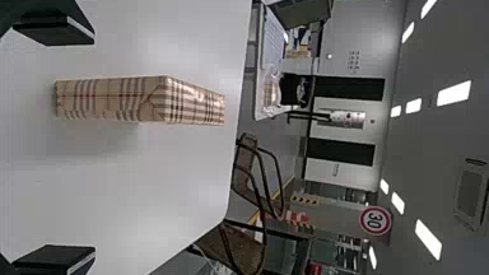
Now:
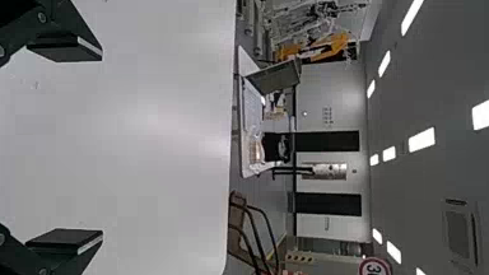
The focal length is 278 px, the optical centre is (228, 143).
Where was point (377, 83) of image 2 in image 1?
[416, 25]
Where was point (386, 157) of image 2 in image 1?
[409, 109]
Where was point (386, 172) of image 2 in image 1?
[407, 125]
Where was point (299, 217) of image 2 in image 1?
[309, 161]
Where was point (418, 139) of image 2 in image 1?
[449, 92]
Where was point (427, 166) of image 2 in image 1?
[453, 122]
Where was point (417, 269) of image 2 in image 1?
[417, 220]
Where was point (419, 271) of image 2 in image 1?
[419, 223]
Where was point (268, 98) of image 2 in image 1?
[291, 34]
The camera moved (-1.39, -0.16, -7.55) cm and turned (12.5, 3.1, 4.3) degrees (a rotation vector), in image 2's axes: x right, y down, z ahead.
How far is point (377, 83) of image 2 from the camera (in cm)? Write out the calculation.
Match in image 1: (416, 25)
Lens distortion: small
Without the rotation = (416, 25) rotated by (-12.5, -3.1, -4.3) degrees = (377, 82)
Shift in y = 82 − 83 = -1 px, too small to triangulate
Depth by eye ≈ 811.4 cm
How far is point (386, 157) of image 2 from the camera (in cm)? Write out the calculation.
Match in image 1: (409, 109)
Lens distortion: small
Without the rotation = (409, 109) rotated by (-12.5, -3.1, -4.3) degrees = (386, 158)
Shift in y = 158 − 157 = 1 px, too small to triangulate
Depth by eye ≈ 723.5 cm
